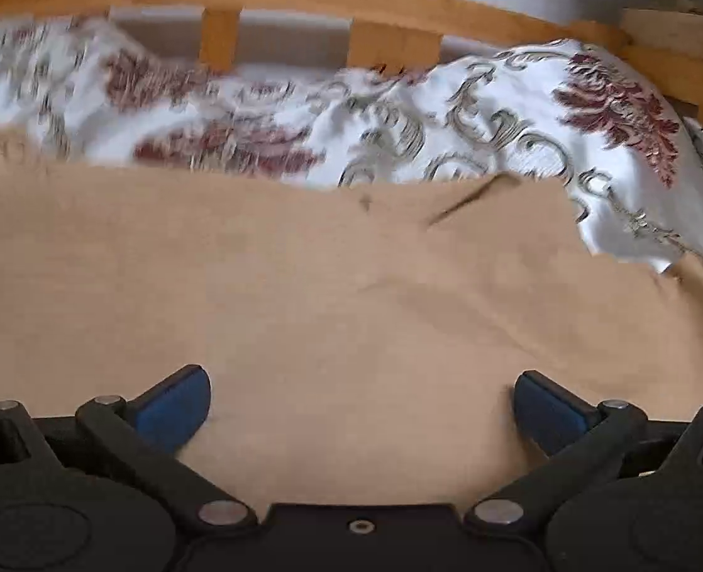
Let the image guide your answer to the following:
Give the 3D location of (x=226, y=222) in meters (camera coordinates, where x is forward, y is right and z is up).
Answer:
(0.252, -0.069, 0.035)

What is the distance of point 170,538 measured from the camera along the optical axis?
0.168ft

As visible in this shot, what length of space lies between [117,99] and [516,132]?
418 mm

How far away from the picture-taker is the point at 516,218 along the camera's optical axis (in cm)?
27.1

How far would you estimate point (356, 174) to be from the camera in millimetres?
346

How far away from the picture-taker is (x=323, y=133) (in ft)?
1.222

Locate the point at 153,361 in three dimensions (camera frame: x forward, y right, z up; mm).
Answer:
(176, -79, -31)

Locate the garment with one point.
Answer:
(356,284)

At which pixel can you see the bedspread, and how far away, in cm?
(608, 125), 35.4 cm

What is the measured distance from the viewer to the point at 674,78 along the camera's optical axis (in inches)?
16.97

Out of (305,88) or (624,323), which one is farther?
(305,88)

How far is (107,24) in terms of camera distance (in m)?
0.490

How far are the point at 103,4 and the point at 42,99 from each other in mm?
180

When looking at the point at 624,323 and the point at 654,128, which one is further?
the point at 654,128

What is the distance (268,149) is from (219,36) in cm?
28.7

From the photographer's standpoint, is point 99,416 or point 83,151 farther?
point 83,151

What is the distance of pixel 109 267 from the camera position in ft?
0.711

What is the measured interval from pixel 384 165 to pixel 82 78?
0.376m

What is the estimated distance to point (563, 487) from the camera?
0.204 feet
